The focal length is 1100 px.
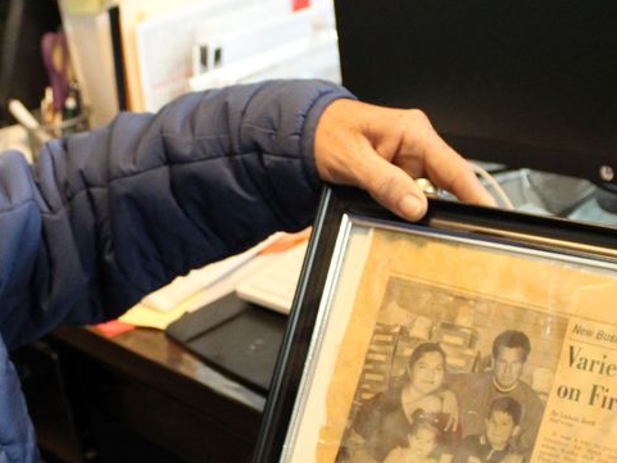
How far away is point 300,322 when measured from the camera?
2.91ft

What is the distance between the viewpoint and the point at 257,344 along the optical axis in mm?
1130

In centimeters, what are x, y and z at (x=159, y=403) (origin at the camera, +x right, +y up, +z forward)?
(-17, -19, 122)

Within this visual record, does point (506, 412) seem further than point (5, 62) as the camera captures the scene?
No

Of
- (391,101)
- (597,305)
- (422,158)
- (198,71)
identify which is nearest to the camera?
(597,305)

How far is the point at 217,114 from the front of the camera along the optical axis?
1.10 meters

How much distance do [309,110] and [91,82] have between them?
0.68m

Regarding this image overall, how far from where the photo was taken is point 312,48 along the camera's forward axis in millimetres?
1707

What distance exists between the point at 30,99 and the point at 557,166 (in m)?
0.91

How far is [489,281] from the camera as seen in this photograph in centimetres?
84

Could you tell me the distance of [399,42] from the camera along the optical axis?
125cm

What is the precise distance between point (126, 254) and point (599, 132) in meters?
0.49

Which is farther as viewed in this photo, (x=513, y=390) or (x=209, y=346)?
(x=209, y=346)

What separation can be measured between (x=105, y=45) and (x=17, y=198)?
0.55 metres

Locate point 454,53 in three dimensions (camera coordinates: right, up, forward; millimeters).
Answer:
(157, 191, 1204)

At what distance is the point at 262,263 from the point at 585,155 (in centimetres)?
38

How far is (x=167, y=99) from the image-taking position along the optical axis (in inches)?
62.8

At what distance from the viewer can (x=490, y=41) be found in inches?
46.0

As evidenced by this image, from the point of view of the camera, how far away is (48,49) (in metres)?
1.69

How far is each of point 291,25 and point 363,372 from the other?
0.94 metres

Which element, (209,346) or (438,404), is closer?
(438,404)

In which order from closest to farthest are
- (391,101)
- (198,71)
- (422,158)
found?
(422,158), (391,101), (198,71)

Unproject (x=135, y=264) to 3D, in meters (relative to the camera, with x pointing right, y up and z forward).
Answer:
(-0.18, -0.03, 1.13)
